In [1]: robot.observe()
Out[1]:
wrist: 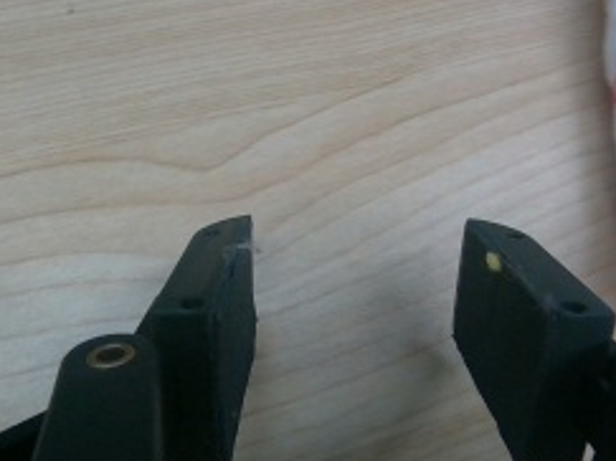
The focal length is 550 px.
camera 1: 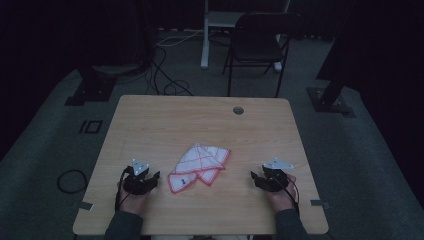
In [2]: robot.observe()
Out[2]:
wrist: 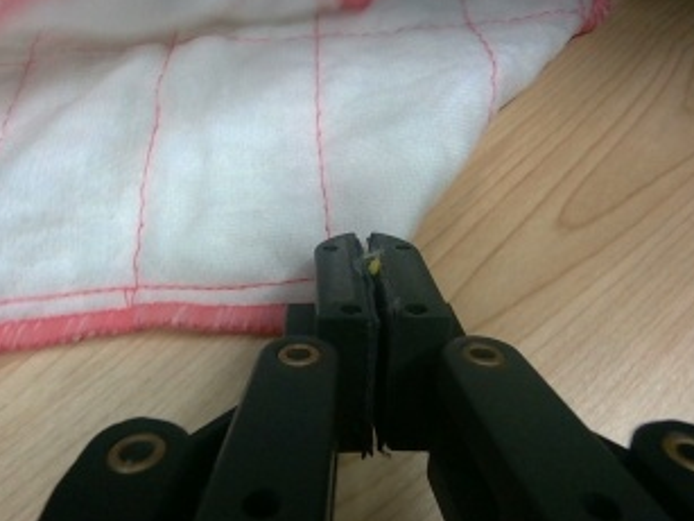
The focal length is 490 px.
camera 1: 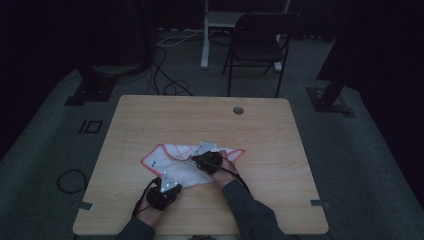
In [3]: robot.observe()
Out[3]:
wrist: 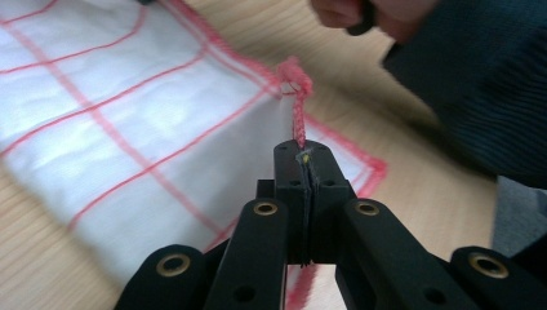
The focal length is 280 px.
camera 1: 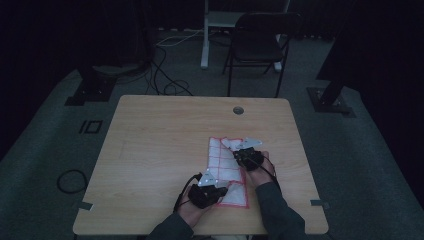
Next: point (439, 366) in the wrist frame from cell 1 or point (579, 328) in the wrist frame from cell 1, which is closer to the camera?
point (579, 328) in the wrist frame from cell 1
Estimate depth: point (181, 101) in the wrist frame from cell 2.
12.9 cm
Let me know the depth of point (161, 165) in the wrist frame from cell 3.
14.7 cm
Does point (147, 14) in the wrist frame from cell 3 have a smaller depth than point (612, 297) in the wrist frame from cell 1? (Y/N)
N
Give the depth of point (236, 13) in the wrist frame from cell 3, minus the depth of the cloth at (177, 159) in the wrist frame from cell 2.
13.0 cm
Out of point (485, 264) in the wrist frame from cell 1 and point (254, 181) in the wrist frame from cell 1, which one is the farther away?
point (254, 181) in the wrist frame from cell 1
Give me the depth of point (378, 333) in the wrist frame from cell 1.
11.3 cm
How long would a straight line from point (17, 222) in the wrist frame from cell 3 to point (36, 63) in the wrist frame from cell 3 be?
10.0 cm
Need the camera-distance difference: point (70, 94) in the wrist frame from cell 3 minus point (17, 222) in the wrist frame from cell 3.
4.1 cm
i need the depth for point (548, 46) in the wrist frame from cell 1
15.9 cm
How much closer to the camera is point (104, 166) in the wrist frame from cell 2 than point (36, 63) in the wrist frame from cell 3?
4.9 cm
